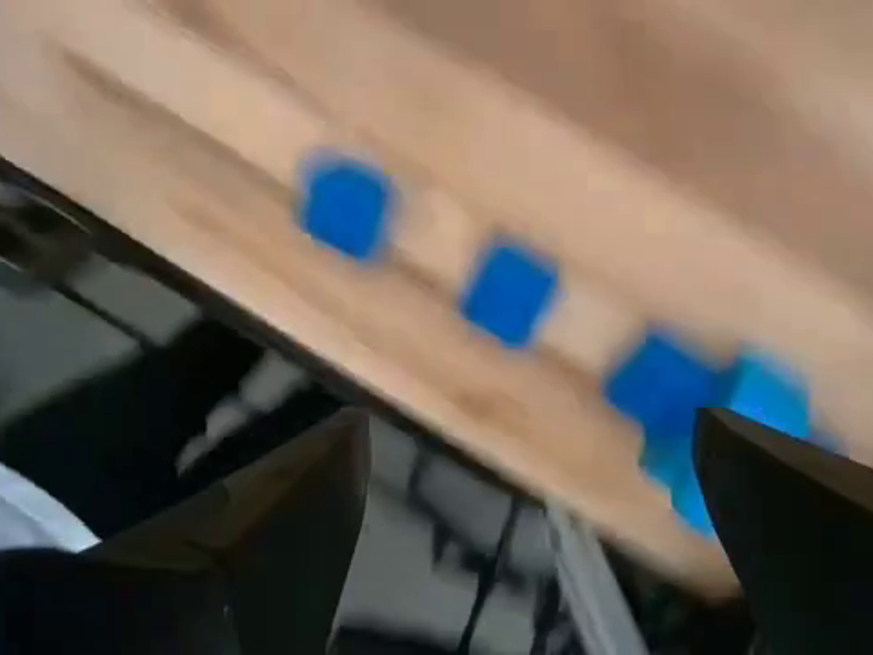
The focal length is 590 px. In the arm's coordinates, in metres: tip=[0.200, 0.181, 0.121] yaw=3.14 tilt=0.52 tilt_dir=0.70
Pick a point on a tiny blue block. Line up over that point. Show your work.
Tiny blue block: pixel (348, 188)
Going straight down, the gripper lands at: (665, 168)
Gap right in the image ~ -0.123 m
Gap up in the image ~ -0.027 m
Image right, in the arm's axes = (cos(yaw), sin(yaw)) = (cos(3.14), sin(3.14)) = (-1.000, 0.002)
Image up, in the arm's axes = (-sin(yaw), cos(yaw)) = (-0.002, -1.000)
Move = gap right * image right + gap up * image up = -0.123 * (-1.000, 0.002) + (-0.027) * (-0.002, -1.000) = (0.123, 0.027) m
Target = tip + move = (0.200, 0.181) + (0.123, 0.027) = (0.323, 0.208) m
Distance to move = sqrt(0.123**2 + 0.027**2) = 0.126 m
Already lined up (within 0.02 m)? 0.126 >= 0.02, so no
